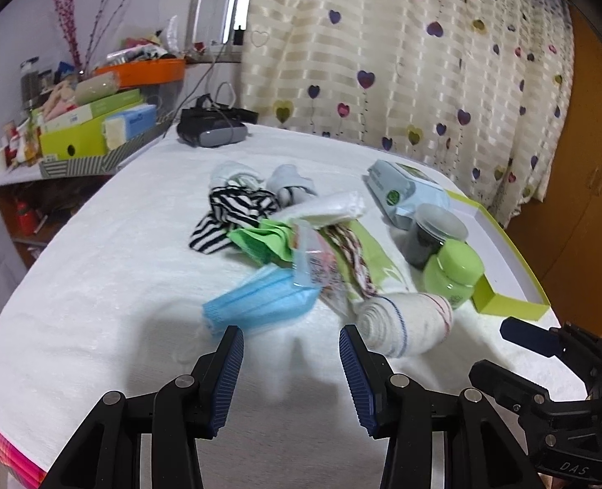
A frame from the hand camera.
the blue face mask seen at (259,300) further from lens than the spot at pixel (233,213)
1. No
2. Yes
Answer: 1. No
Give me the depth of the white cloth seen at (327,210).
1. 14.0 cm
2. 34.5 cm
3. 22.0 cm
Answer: 3. 22.0 cm
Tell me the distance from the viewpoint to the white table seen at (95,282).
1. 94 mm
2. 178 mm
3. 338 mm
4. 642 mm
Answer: 2. 178 mm
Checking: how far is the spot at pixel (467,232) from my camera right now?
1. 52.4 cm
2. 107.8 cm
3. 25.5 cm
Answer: 3. 25.5 cm
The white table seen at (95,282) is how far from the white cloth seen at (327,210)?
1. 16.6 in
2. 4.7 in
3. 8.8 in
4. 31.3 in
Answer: 3. 8.8 in
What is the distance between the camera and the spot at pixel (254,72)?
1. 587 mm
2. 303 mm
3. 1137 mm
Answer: 1. 587 mm
